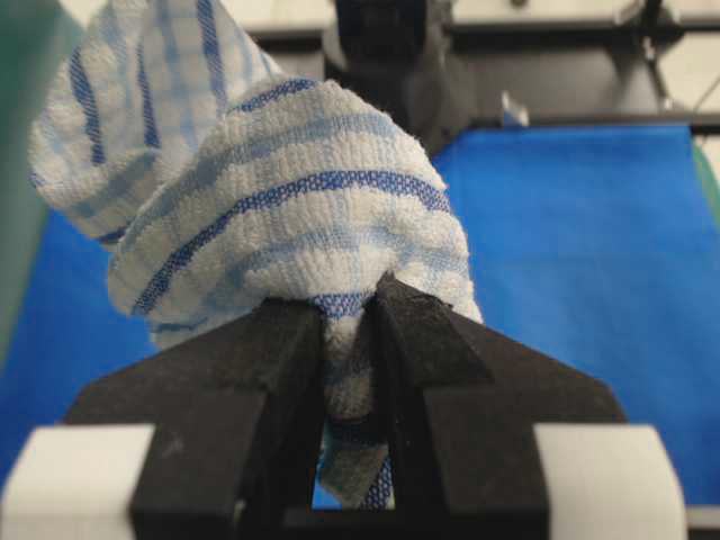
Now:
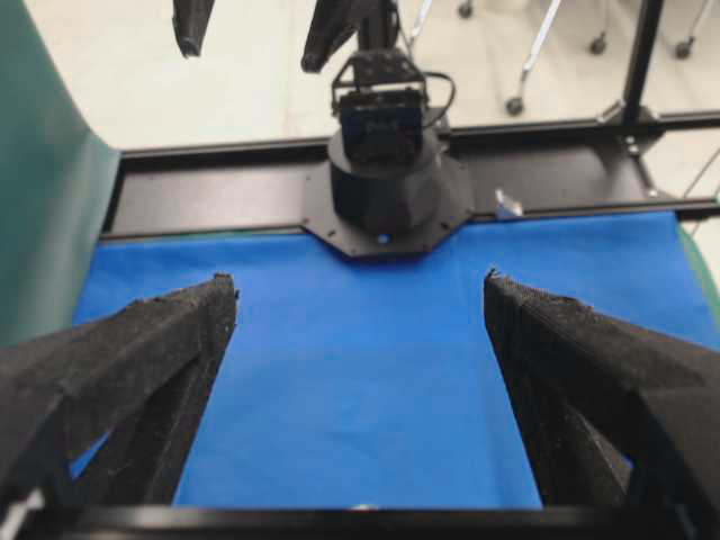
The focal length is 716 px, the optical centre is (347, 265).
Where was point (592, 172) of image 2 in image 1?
[604, 79]
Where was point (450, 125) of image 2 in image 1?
[455, 20]
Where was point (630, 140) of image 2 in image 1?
[647, 44]
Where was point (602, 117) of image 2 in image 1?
[619, 18]
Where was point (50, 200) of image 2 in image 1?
[17, 88]
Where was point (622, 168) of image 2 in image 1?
[637, 75]
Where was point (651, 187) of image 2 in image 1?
[666, 98]
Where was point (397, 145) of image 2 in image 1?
[399, 41]
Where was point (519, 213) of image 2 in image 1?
[525, 120]
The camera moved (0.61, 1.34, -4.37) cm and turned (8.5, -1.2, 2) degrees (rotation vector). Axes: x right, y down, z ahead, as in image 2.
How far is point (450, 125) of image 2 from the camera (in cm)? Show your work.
Same point in image 1: (455, 20)
Lens distortion: small
Without the rotation = (455, 20) rotated by (-8.5, 1.2, -2) degrees = (459, 129)
Parallax in x = 459 - 450 = 9 px, too small to triangulate
Depth by eye ~ 96.1 cm
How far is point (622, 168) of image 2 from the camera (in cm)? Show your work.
Same point in image 1: (637, 75)
Lens distortion: small
Without the rotation = (637, 75) rotated by (-8.5, 1.2, -2) degrees = (641, 174)
Parallax in x = 641 - 622 = 19 px
Pixels from centre = 641 - 347 = 294 px
Depth = (focal length * move right - pixels from centre * move ahead) / parallax = (716 * 0.61 - 294 * (-4.37)) / 19 = (436.76 - (-1284.78)) / 19 = 1721.54 / 19 = 90.6 cm
